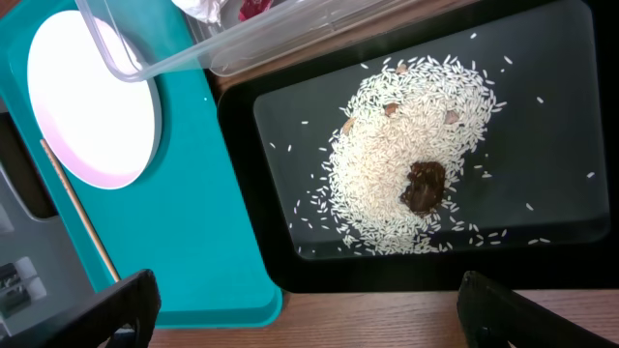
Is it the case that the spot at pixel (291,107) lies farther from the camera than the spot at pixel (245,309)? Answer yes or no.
No
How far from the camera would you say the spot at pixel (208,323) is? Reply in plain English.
Maybe 37.9 centimetres.
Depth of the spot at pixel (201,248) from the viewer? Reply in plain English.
It's about 36.5 centimetres away.
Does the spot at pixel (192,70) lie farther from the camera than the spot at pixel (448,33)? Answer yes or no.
Yes
